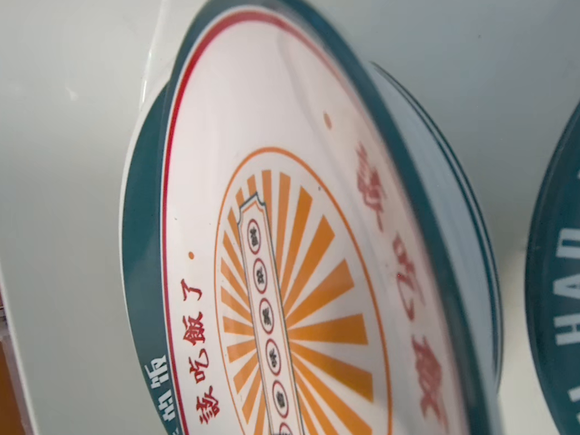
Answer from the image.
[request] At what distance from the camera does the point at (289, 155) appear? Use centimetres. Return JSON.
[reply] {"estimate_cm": 12.2}
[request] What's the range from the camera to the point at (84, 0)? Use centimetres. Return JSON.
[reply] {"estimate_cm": 19.0}
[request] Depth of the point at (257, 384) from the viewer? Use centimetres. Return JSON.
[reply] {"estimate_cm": 16.1}
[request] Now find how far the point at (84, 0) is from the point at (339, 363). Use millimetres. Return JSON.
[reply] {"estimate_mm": 183}
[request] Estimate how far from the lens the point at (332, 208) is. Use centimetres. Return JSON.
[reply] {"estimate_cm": 11.1}
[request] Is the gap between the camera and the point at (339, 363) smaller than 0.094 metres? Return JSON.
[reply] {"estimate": false}
